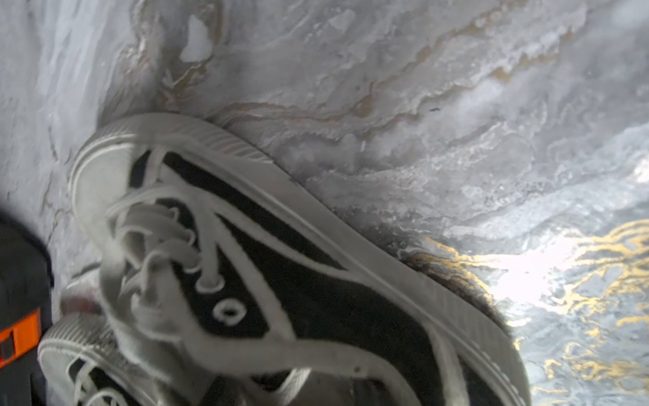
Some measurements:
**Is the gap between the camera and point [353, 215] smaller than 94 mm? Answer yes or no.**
no

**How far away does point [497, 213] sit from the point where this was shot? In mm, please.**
About 135 mm from the camera.

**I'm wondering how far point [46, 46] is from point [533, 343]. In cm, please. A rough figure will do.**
approx 32 cm

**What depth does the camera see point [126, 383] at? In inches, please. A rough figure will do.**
The depth is 8 in.

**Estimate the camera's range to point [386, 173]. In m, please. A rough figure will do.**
The camera is 0.14 m from point [386, 173].

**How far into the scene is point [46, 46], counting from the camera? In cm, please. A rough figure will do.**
Looks like 18 cm.

